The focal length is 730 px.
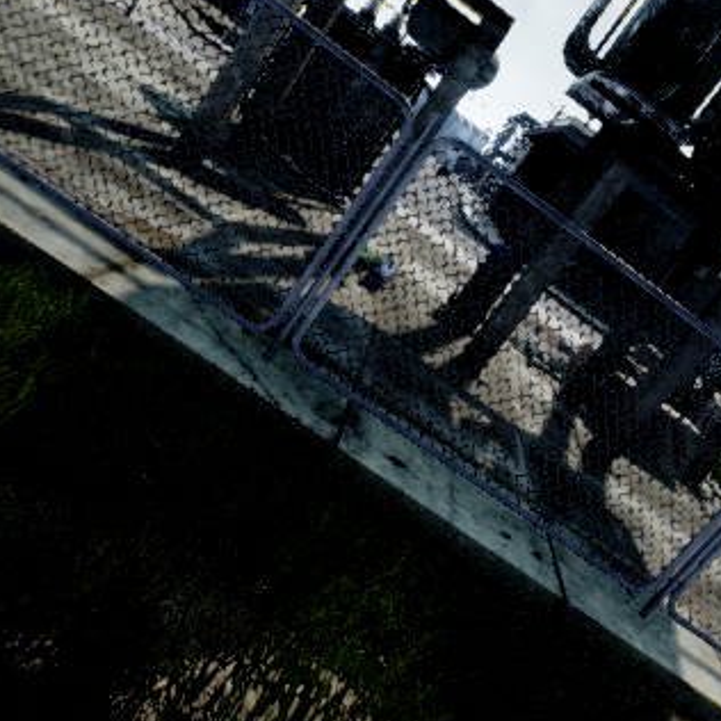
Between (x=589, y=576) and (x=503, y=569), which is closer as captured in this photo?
(x=503, y=569)

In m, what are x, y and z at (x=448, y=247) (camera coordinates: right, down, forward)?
(2.41, -3.00, 19.10)

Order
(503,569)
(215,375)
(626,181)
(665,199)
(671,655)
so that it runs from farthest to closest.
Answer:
(665,199), (626,181), (671,655), (503,569), (215,375)

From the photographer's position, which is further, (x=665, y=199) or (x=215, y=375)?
(x=665, y=199)

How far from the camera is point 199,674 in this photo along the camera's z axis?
2885mm

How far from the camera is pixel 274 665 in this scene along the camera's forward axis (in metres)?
3.08

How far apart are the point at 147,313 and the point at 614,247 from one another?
107 feet

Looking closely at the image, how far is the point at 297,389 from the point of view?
558 cm

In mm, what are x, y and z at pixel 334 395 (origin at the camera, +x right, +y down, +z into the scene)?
(-178, 278, 5905)

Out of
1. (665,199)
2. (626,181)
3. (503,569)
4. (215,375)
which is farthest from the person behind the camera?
(665,199)

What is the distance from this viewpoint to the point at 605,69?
8651 millimetres

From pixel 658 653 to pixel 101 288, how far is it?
489 cm

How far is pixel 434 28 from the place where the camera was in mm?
11314

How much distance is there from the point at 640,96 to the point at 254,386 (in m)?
5.77

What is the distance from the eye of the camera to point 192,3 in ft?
97.9

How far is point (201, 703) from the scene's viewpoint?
2975 millimetres

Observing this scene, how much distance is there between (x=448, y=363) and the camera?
897 cm

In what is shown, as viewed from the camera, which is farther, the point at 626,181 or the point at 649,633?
the point at 626,181

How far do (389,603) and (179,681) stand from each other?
61.1 inches

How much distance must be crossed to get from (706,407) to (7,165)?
11.5 meters

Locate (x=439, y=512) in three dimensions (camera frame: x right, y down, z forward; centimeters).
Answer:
(60, 109, 528)

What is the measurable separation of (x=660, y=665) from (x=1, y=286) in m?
5.18

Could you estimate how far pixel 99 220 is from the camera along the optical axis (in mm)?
5472
